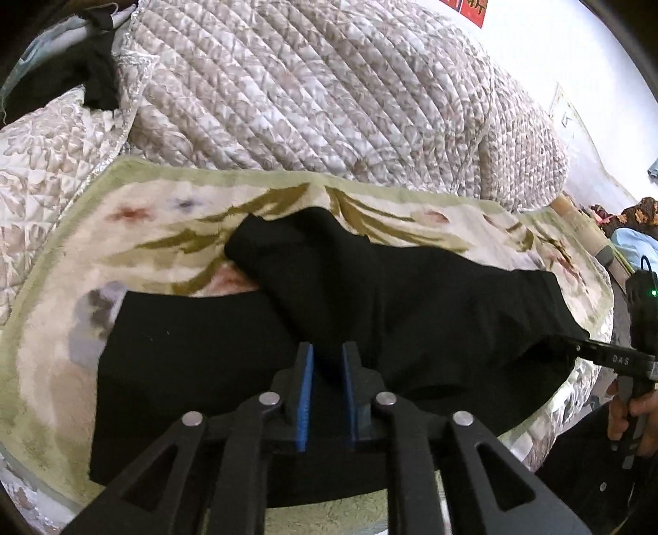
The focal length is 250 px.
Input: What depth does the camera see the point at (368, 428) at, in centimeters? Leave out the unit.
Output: 6.8
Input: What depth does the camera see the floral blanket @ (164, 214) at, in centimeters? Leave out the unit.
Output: 25.9
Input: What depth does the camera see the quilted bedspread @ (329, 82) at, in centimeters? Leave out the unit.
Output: 37.8
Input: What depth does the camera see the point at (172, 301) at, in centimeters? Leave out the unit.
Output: 17.1
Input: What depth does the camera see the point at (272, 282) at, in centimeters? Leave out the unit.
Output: 20.5
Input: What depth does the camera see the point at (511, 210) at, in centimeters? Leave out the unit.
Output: 70.3
